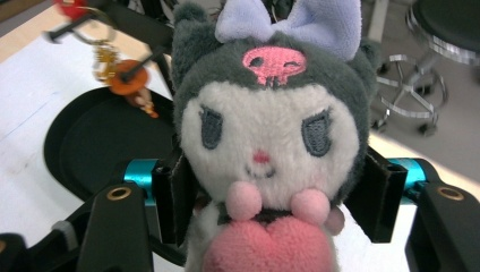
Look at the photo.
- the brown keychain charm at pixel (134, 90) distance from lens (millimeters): 222
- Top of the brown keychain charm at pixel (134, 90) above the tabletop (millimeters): 135
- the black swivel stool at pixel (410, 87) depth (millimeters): 1009
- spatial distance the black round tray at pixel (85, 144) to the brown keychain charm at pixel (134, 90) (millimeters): 162
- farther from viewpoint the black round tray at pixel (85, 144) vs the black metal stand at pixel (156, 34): black round tray
